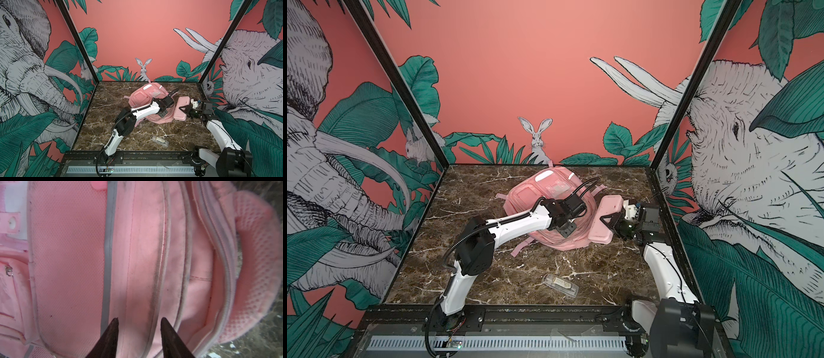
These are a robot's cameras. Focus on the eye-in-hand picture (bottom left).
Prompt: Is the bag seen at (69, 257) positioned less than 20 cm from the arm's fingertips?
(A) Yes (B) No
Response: A

